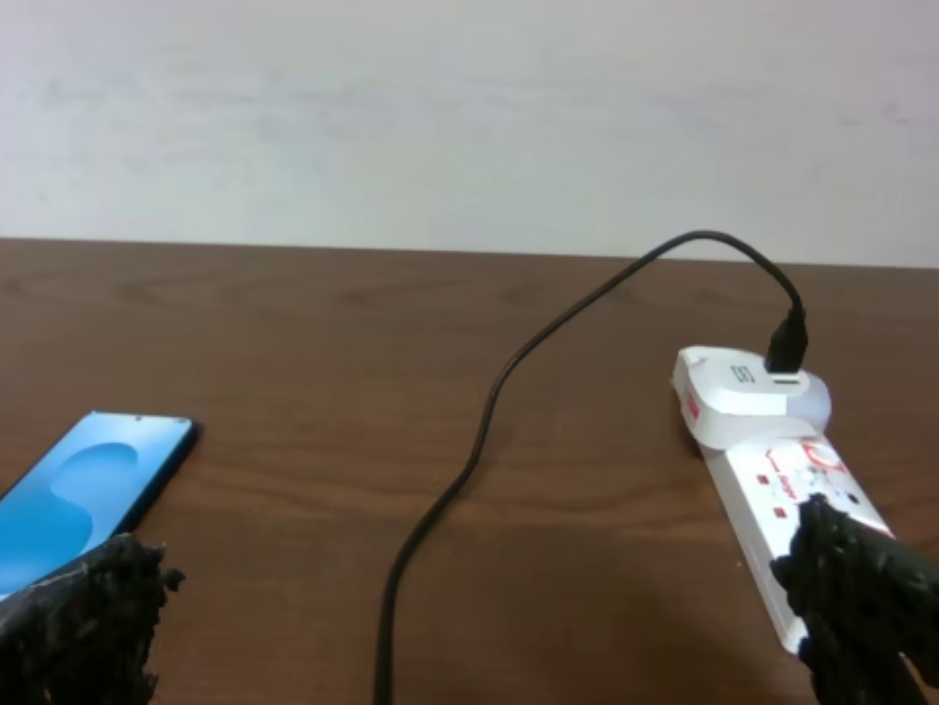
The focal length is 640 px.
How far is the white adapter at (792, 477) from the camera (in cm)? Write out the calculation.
Real span ≈ 6.1 cm
Endpoints: (725, 507), (838, 458)
Span in pixels = √((838 − 725)² + (507 − 458)²) = 123 px
Depth = focal length × real span / span in pixels = 640 × 6.1 / 123 = 31.7 cm
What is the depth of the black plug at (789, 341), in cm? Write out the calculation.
Real span ≈ 3.4 cm
Endpoints: (779, 373), (800, 310)
Span in pixels = √((800 − 779)² + (373 − 310)²) = 66 px
Depth = focal length × real span / span in pixels = 640 × 3.4 / 66 = 33.0 cm
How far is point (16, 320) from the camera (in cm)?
49.9
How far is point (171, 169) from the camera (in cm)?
59.2
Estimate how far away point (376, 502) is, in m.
0.332
